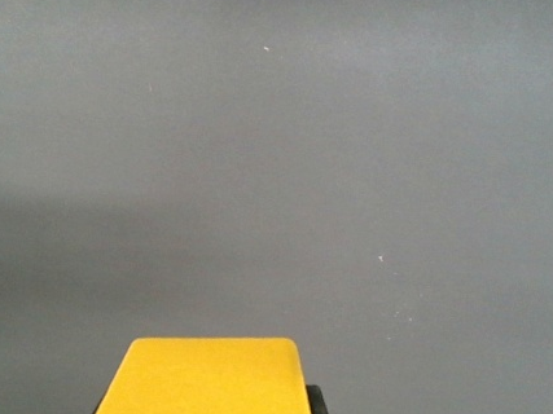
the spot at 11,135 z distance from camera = 0.532 m
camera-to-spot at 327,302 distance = 0.583 m
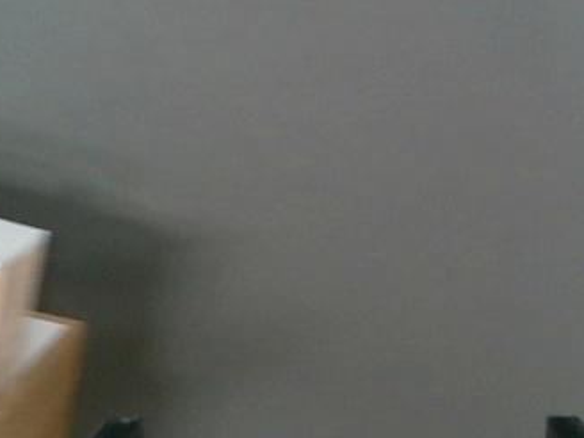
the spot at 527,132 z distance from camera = 0.618 m
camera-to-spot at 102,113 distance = 0.653 m
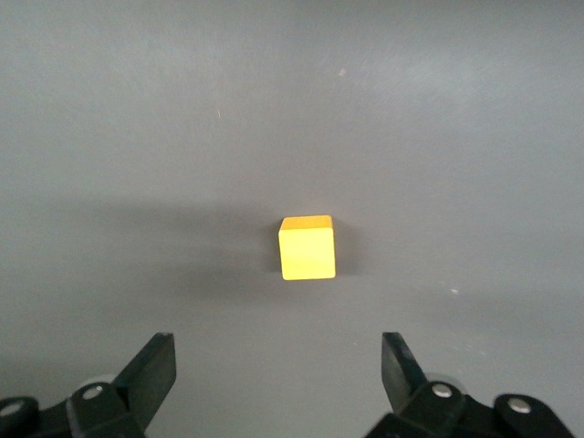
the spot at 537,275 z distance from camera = 0.374 m
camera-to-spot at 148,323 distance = 0.413 m
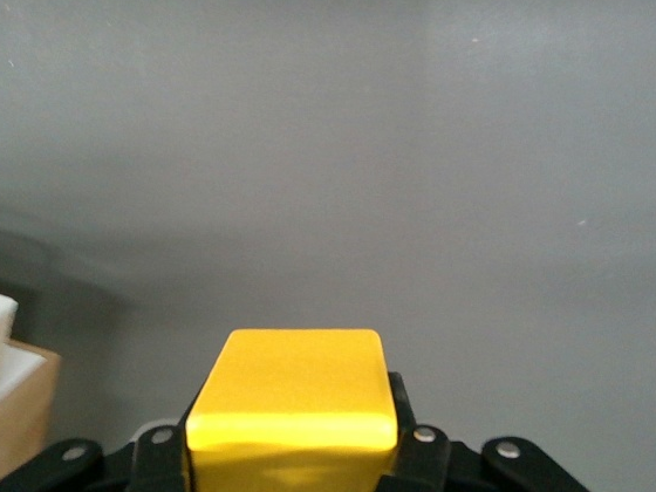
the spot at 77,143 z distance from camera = 0.524 m
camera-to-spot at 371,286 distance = 0.581 m
